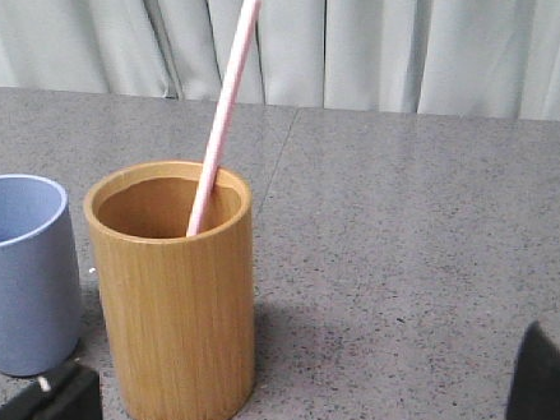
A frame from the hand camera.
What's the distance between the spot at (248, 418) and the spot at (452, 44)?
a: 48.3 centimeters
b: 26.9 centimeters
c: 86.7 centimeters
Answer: a: 48.3 centimeters
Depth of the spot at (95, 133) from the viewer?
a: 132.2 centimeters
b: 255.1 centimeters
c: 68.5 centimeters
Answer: c: 68.5 centimeters
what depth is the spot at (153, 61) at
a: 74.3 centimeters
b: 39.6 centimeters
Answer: a: 74.3 centimeters
